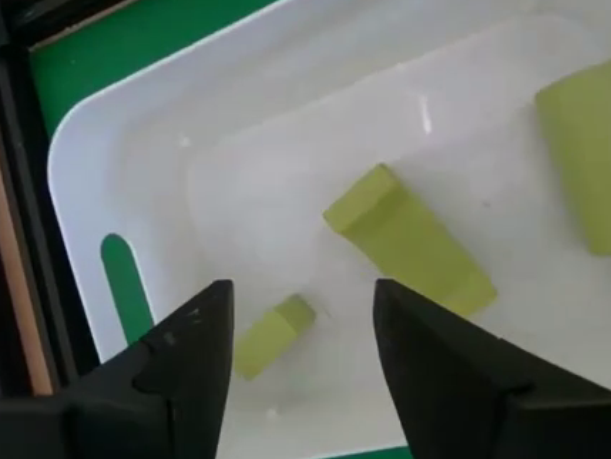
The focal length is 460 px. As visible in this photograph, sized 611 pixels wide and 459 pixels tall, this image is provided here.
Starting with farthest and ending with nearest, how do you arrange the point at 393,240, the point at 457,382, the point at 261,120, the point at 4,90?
1. the point at 4,90
2. the point at 261,120
3. the point at 393,240
4. the point at 457,382

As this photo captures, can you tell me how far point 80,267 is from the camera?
0.15m

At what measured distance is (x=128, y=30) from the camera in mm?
223

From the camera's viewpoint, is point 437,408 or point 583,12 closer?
point 437,408

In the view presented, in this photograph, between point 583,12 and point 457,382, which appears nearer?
point 457,382

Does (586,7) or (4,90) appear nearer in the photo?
(586,7)

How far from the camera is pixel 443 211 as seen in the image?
19.3cm

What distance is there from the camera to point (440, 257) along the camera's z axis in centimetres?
17.3

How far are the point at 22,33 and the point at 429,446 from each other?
0.26m

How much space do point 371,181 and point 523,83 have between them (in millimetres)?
71

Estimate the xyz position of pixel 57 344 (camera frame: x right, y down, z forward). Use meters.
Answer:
(-0.130, 0.060, 0.231)

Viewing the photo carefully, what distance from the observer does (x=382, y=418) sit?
19.2 centimetres

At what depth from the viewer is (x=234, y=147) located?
8.37 inches

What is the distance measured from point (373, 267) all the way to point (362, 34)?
0.308ft

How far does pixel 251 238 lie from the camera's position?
0.704ft

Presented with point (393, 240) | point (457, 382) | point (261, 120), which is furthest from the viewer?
point (261, 120)

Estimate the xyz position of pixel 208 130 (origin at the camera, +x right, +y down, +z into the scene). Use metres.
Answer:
(-0.043, -0.044, 0.201)

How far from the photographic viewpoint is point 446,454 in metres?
0.08

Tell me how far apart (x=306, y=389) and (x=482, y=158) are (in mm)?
125

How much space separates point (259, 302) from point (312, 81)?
0.333 ft

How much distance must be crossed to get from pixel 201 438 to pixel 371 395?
0.14m

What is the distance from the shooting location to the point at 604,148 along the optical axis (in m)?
0.16

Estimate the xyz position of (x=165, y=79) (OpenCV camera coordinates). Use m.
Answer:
(-0.044, -0.047, 0.141)
